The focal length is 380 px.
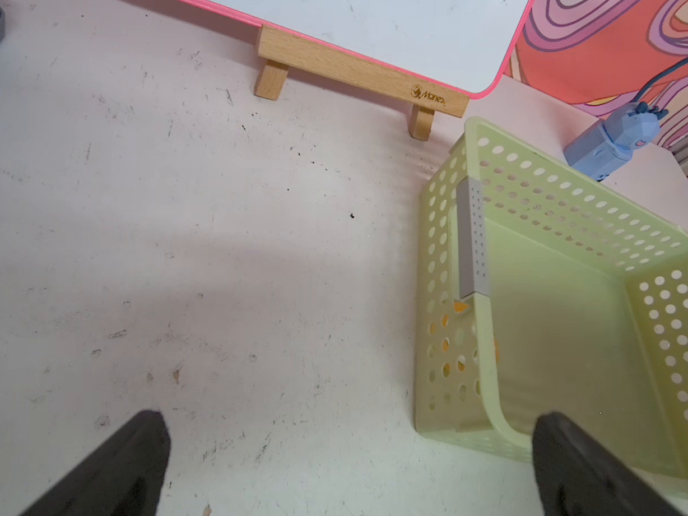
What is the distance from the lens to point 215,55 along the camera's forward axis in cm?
30.4

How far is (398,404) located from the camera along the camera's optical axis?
249mm

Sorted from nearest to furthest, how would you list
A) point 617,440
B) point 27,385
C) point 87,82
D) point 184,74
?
point 27,385 < point 87,82 < point 184,74 < point 617,440

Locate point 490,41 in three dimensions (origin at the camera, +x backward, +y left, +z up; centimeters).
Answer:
(-32.7, -13.5, 18.7)

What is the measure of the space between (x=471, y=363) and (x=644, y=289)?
0.314m

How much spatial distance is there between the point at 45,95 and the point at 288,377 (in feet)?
0.734

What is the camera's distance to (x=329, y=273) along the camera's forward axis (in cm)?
26.7

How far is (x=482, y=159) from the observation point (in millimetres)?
301

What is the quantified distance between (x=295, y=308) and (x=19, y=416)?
0.136 meters

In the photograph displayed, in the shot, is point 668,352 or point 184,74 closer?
point 184,74

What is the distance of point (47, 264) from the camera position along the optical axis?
0.199 m

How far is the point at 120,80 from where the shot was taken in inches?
10.19

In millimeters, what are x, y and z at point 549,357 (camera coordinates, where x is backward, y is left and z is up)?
(-320, -173, -77)

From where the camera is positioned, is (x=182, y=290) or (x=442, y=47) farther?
(x=442, y=47)

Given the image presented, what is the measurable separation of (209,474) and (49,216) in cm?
15.3

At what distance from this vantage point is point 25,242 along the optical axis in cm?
19.8

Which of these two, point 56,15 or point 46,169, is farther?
point 56,15

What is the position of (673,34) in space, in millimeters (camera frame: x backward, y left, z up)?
(-534, -505, 321)

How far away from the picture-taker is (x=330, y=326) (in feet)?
0.822

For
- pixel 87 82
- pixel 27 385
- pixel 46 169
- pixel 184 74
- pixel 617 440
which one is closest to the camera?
pixel 27 385

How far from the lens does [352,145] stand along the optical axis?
1.077ft

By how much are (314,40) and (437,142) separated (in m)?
0.171

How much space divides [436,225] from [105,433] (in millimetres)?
231
